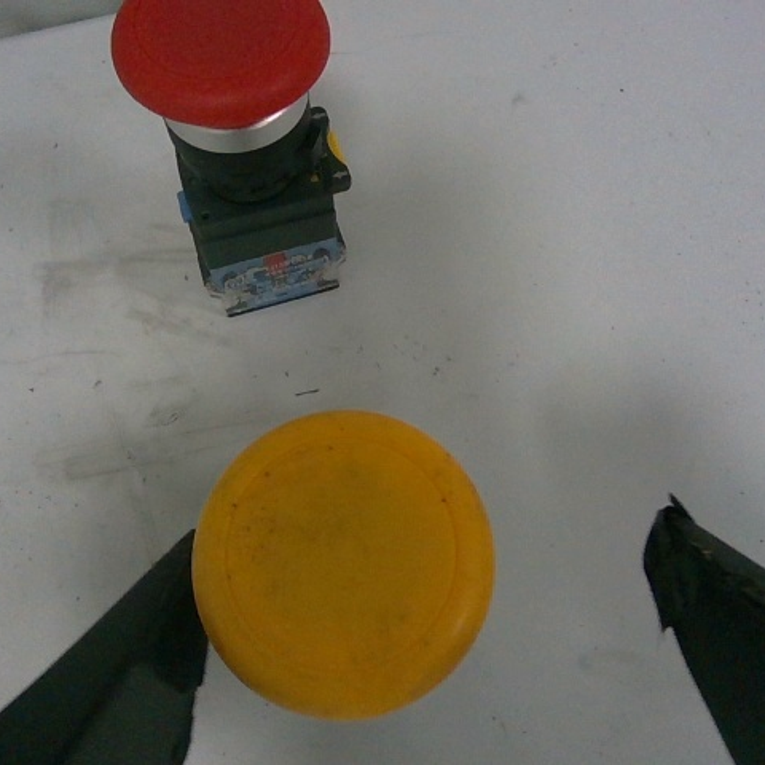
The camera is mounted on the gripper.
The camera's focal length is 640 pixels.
To move the red-capped switch farther from the middle of the picture, which way would it have to go, right or left? Left
If the image were rotated 180 degrees, which side of the red-capped switch would the yellow button at pixel column 343, row 549 be on, left or right? Left
